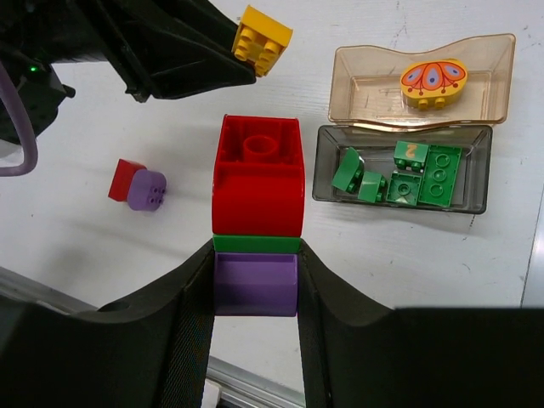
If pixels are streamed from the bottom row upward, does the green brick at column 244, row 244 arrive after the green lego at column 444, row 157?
No.
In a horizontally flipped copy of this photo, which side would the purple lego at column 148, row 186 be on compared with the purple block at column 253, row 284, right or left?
Right.
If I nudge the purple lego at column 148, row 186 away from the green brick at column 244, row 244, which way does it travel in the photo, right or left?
Left.
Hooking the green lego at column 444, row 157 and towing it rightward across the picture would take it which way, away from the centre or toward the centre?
Away from the centre.
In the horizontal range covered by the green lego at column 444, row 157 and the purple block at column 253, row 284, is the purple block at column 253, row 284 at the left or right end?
Left.
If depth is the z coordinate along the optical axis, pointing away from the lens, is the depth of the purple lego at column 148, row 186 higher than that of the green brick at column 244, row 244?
Yes.
